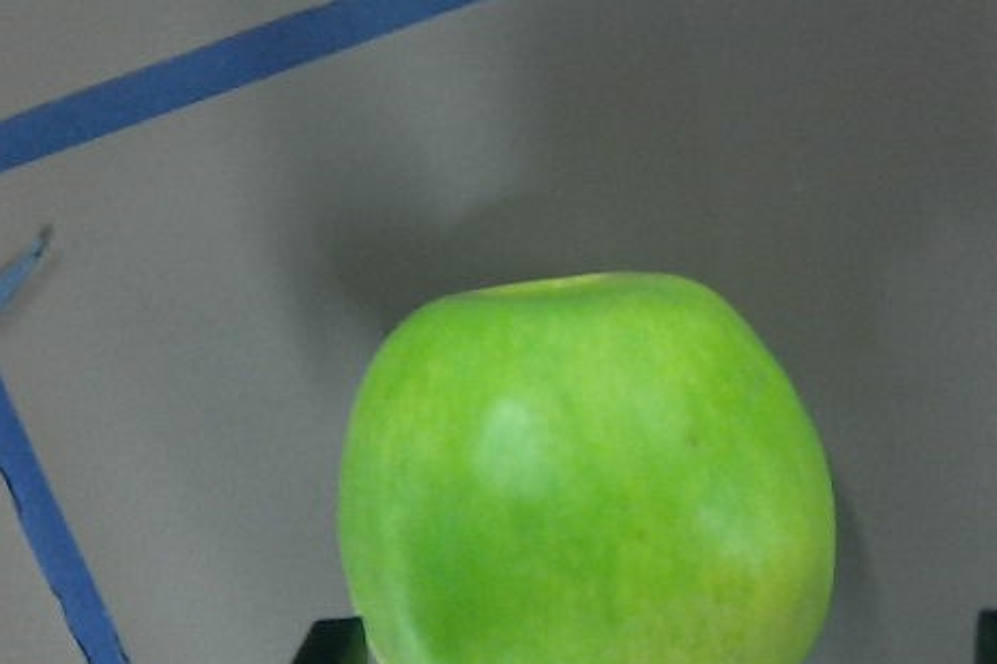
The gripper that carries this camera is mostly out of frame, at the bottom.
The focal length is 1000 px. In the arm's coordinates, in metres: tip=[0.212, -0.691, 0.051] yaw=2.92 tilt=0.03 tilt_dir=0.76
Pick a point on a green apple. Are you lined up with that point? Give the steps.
Green apple: at (589, 510)
Going straight down, the gripper lands at: (665, 636)
Error right in the picture ≈ -0.011 m
Error up in the picture ≈ 0.030 m
Picture right, in the arm's axes = (cos(yaw), sin(yaw)) = (cos(2.92), sin(2.92)) = (-0.976, 0.220)
Picture up, in the arm's axes = (-sin(yaw), cos(yaw)) = (-0.220, -0.976)
Move = error right * picture right + error up * picture up = -0.011 * (-0.976, 0.220) + 0.030 * (-0.220, -0.976) = (0.004, -0.032) m
New position = tip + move = (0.212, -0.691) + (0.004, -0.032) = (0.216, -0.723) m
Distance to move = sqrt(0.004^2 + (-0.032)^2) = 0.032 m
Lined up (within 0.02 m)? 0.032 >= 0.02, so no
